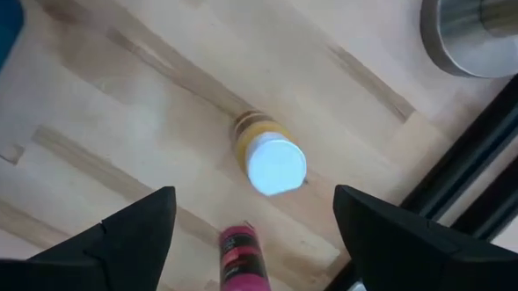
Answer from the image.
* **the round metal stand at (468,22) separation from fingertips:** 207 millimetres
